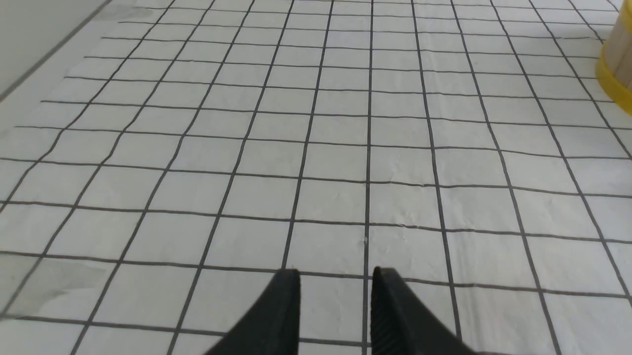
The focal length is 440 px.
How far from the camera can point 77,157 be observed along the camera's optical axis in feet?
1.09

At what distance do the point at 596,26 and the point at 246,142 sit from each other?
421mm

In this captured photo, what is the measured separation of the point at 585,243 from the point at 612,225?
0.03 m

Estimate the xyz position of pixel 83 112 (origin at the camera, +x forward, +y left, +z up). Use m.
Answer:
(0.375, 0.197, 0.059)

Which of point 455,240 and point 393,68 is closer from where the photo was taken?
point 455,240

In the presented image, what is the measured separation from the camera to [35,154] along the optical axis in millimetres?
335

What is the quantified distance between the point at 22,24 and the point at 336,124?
0.33m

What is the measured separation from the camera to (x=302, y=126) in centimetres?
36.1

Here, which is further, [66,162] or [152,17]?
[152,17]

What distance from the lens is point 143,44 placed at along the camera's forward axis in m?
0.46

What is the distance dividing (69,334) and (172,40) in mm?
333

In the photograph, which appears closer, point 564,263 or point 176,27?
point 564,263

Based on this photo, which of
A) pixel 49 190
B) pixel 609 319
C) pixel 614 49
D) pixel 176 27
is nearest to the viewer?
pixel 609 319

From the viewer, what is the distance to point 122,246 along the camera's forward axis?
27.1 cm

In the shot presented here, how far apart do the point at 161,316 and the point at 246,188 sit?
0.10 m

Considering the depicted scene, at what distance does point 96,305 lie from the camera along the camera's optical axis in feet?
0.79

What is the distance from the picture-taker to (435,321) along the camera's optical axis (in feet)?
0.29

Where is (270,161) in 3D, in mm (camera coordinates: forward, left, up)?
(328, 35, 16)

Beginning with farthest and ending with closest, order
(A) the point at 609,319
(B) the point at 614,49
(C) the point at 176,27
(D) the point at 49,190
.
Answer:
(C) the point at 176,27 > (B) the point at 614,49 > (D) the point at 49,190 > (A) the point at 609,319

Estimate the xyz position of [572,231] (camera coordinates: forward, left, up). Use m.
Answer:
(0.279, -0.158, -0.031)

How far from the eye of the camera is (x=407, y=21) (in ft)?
1.66

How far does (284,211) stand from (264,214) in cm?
1.3

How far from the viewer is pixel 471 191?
305mm
